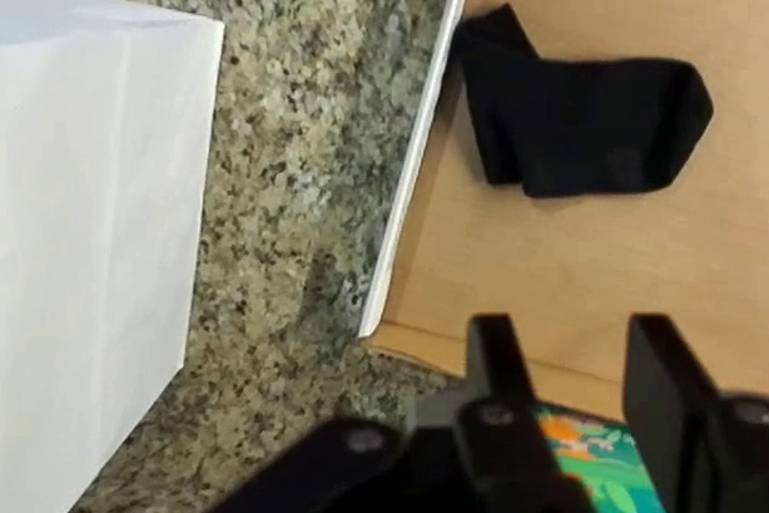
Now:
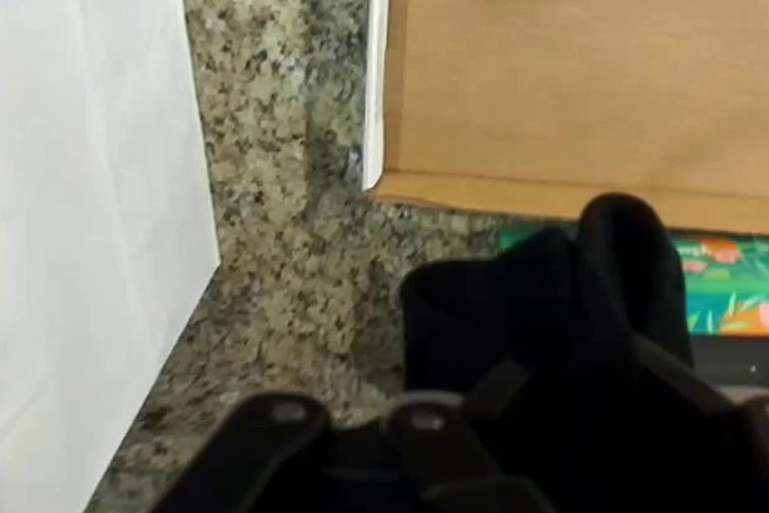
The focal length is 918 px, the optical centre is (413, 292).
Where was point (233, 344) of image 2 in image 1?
[173, 455]
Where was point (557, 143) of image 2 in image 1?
[554, 317]
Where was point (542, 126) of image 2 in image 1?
[543, 297]
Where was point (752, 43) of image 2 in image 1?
[759, 261]
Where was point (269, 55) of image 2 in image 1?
[288, 168]
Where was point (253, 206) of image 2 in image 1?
[232, 314]
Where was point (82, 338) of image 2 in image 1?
[39, 419]
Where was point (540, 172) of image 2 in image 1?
[531, 342]
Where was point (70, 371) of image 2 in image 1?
[18, 454]
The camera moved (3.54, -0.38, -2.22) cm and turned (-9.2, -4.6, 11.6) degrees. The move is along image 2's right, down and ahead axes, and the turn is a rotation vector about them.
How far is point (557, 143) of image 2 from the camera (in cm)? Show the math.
Match in image 1: (554, 317)
Lens distortion: small
Corrected for the turn = (554, 317) rotated by (9.2, 4.6, -11.6) degrees = (619, 132)
Parallax in x = 619 − 557 = 62 px
Pixels from centre = 619 − 413 = 206 px
Depth = (focal length × move right − pixels from centre × move ahead) ÷ parallax = (918 × 3.54 − 206 × (-2.22)) ÷ 62 = (3249.72 − (-457.32)) ÷ 62 = 3707.04 ÷ 62 = 59.8 cm
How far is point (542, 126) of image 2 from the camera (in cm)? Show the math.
Match in image 1: (543, 297)
Lens distortion: small
Corrected for the turn = (543, 297) rotated by (9.2, 4.6, -11.6) degrees = (604, 114)
Parallax in x = 604 − 542 = 62 px
Pixels from centre = 604 − 413 = 191 px
Depth = (focal length × move right − pixels from centre × move ahead) ÷ parallax = (918 × 3.54 − 191 × (-2.22)) ÷ 62 = (3249.72 − (-424.02)) ÷ 62 = 3673.74 ÷ 62 = 59.3 cm
